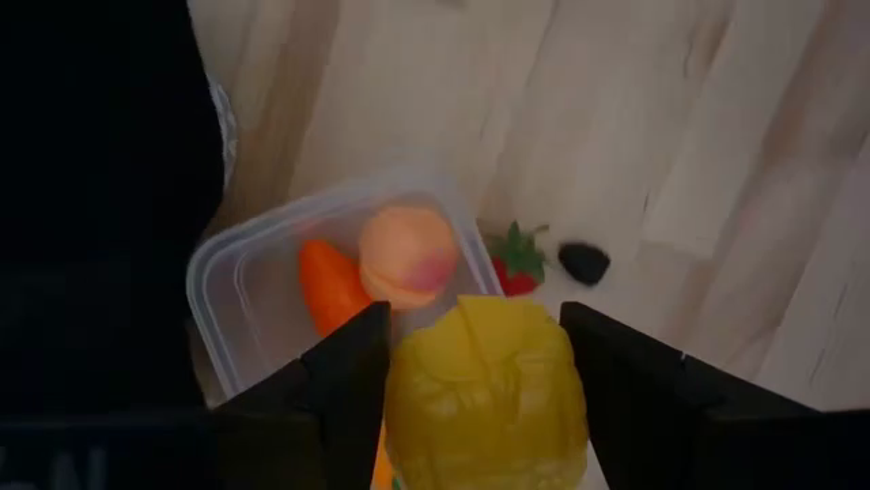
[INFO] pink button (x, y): No pink button in this image.
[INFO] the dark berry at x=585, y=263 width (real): 1.1 in.
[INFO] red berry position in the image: x=515, y=259
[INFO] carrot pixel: x=329, y=287
